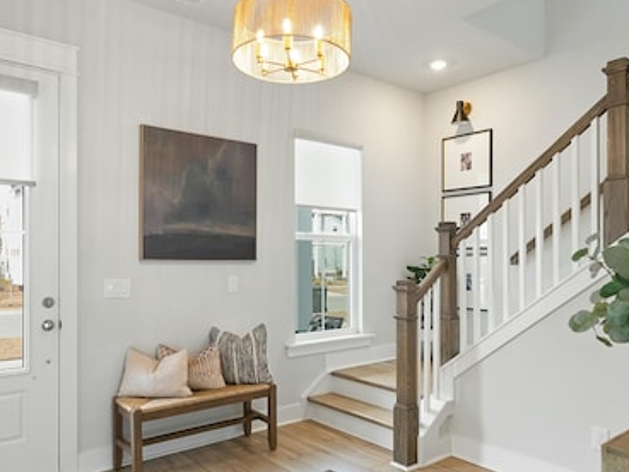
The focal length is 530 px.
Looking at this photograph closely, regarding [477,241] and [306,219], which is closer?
[477,241]

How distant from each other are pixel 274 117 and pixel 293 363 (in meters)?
1.95

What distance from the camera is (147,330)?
11.1 feet

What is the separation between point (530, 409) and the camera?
307 cm

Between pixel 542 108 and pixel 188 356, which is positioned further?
pixel 542 108

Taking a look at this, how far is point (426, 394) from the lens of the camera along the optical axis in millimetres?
3396

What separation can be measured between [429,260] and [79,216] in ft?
9.43

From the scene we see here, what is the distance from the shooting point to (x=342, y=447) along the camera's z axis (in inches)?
142

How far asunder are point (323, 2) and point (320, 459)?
268 centimetres

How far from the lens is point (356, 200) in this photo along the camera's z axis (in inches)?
187

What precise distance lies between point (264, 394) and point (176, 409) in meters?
0.66

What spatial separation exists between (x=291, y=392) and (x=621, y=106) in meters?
2.94

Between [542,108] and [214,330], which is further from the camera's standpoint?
[542,108]

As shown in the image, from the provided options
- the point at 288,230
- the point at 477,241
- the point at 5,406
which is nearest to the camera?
the point at 5,406

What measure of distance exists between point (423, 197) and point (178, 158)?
2.63 meters

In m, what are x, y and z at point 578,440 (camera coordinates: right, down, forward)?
(1.44, 1.12, 2.87)

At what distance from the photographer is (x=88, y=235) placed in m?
3.16

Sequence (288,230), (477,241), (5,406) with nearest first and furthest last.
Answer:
1. (5,406)
2. (477,241)
3. (288,230)

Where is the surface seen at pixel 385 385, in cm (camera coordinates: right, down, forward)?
(53, 113, 392)

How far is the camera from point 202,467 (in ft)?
10.5

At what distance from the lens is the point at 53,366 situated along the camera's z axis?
2.98 m

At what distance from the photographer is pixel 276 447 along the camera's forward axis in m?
3.53

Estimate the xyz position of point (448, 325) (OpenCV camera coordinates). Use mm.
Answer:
(875, 591, 3453)
